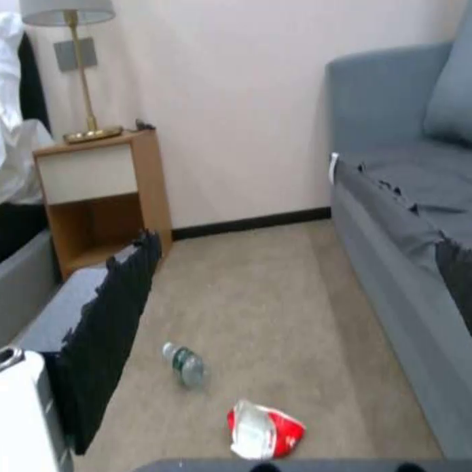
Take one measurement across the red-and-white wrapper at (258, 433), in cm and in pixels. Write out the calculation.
Actual size: about 14.4 cm
Edge pixels: (228, 424), (295, 445)
Apparent size = sqrt((295 - 228)^2 + (445 - 424)^2) = 70 px
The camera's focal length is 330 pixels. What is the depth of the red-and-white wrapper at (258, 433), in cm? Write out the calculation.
Depth = focal length * actual size / apparent size = 330 * 14.4 / 70 = 67.9 cm
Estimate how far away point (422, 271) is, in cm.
56.9
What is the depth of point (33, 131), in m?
1.43
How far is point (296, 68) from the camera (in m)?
1.54
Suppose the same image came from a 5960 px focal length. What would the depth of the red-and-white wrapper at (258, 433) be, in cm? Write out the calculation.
Depth = focal length * actual size / apparent size = 5960 * 14.4 / 70 = 1226.1 cm
